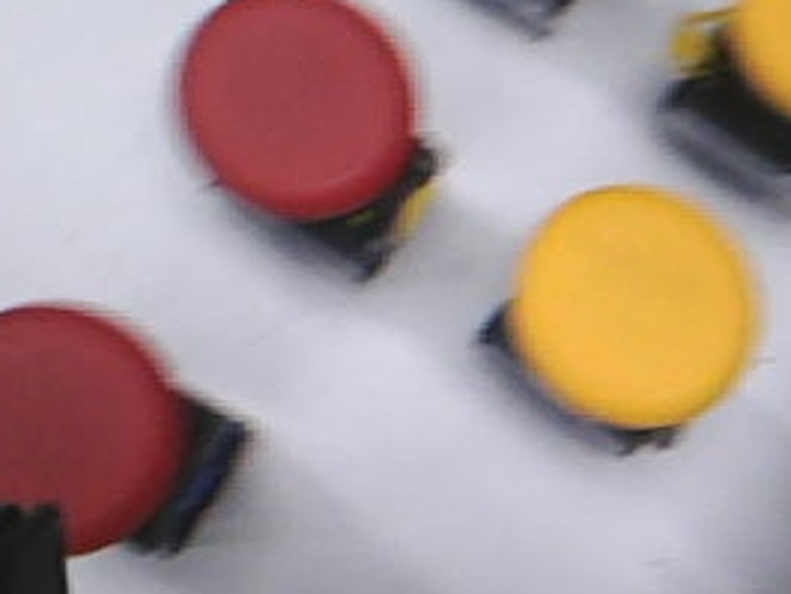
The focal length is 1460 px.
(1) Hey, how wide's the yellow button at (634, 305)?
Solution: ~3.7 centimeters
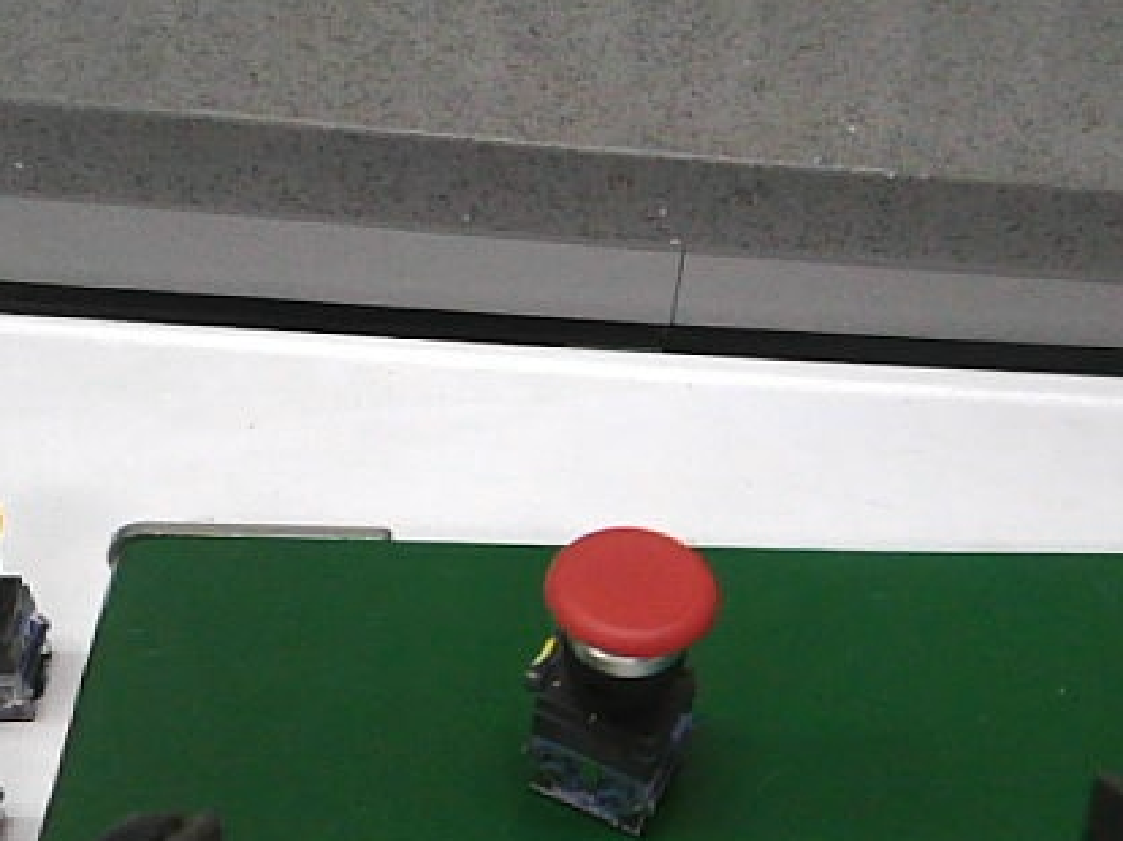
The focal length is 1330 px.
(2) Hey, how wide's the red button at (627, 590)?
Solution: ~3.8 centimeters
